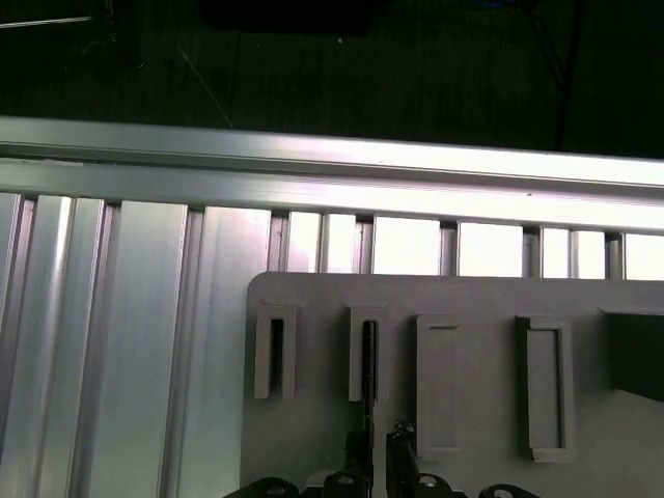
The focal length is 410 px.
Q1. Which is nearest the camera out of point [549, 118] and point [662, 259]?
A1. point [662, 259]

Q2. In this image, is the ram at [367, 363] over 10 cm away from the camera?
A2. yes

Q3. What depth would a depth sensor at the camera report for point [99, 349]?
A3. 18.3 cm

Q4. Can you tell how far point [547, 381] is from the camera?
A4. 17.3 cm

Q5. Compare the depth of point [654, 291] and point [16, 109]. Which is farther?
A5. point [16, 109]

Q6. How much is the distance from point [549, 118] to point [547, 381]?
A6. 108.7 cm

